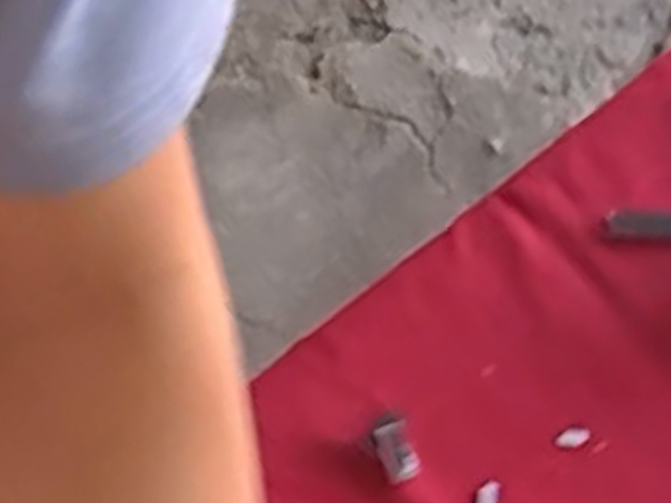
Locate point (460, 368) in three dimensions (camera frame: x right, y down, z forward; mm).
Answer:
(71, 66, 702)

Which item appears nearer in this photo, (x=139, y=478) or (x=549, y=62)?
(x=139, y=478)

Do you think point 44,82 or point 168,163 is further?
point 168,163

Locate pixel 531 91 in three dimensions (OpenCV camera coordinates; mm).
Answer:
(246, -203, 1568)

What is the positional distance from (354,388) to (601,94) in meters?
0.988

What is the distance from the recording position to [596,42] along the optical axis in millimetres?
1607

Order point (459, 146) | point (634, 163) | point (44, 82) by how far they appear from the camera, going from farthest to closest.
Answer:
point (459, 146)
point (634, 163)
point (44, 82)

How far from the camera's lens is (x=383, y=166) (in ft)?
4.949

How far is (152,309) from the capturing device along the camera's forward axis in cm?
34.6

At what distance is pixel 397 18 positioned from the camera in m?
1.594

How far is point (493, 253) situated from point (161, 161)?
16.33 inches

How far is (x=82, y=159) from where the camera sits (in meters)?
0.300

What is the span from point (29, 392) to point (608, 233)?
466mm

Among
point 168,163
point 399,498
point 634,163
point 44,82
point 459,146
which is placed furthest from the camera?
point 459,146

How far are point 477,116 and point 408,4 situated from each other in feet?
0.598

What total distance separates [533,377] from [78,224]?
41.8 centimetres

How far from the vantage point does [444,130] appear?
60.48 inches

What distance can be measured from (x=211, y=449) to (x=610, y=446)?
0.394 metres

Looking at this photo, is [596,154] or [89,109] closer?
[89,109]

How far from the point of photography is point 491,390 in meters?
0.699

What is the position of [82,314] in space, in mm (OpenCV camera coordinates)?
(-71, 18, 343)

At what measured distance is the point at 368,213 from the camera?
4.842 ft

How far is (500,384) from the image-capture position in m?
0.701
